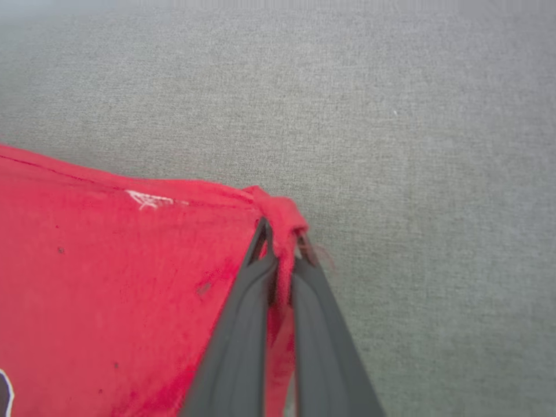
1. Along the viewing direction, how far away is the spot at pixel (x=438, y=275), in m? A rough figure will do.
Roughly 0.15 meters.
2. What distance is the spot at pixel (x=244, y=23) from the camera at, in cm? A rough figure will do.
Roughly 24 centimeters.
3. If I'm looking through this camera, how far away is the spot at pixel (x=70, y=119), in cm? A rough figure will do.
Roughly 22 centimeters.
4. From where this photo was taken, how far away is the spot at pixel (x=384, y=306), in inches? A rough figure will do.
Roughly 6 inches.
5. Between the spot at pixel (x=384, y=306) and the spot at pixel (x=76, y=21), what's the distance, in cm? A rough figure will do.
Roughly 38 centimeters.
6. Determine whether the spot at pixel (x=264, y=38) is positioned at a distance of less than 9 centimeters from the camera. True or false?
False.
